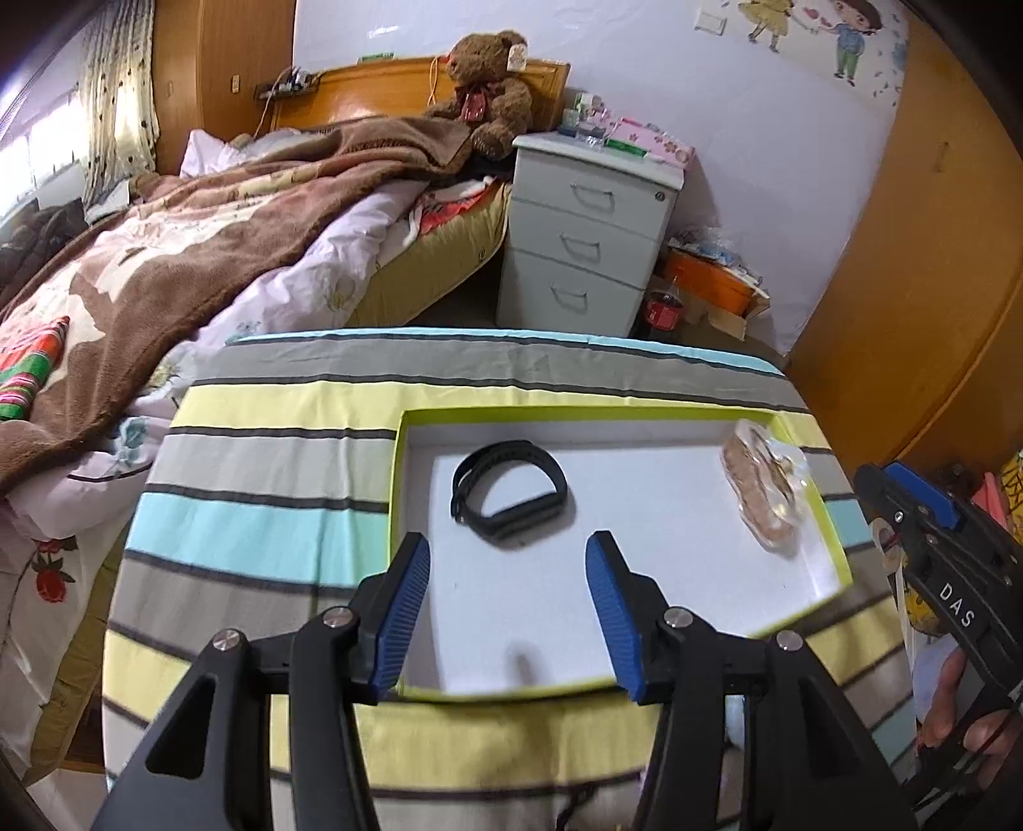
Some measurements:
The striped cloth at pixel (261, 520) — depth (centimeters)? It's 19.4 centimeters away.
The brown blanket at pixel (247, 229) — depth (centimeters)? It's 58.5 centimeters away.
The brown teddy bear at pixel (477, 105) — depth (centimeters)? It's 77.8 centimeters away.
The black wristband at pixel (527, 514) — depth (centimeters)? It's 20.3 centimeters away.
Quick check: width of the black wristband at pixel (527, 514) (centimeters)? The black wristband at pixel (527, 514): about 6.6 centimeters.
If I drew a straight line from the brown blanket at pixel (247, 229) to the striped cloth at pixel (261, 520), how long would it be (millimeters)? Best guess: 723 millimeters.
